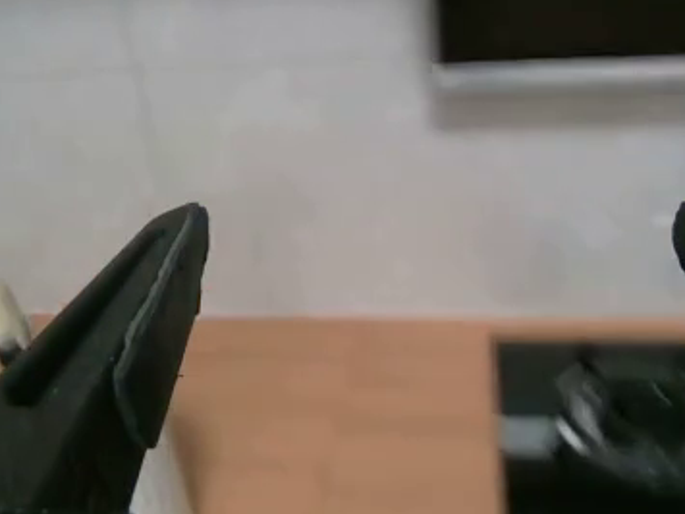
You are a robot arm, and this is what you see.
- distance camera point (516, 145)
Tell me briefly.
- 86.3 cm.
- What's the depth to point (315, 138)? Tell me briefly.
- Maybe 91.0 cm.
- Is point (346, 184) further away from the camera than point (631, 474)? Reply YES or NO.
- YES
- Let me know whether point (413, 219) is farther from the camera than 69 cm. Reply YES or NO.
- YES
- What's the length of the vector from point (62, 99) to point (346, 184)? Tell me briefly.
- About 43.4 cm apart.
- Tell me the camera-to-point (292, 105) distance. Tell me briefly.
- 89.7 cm or so.
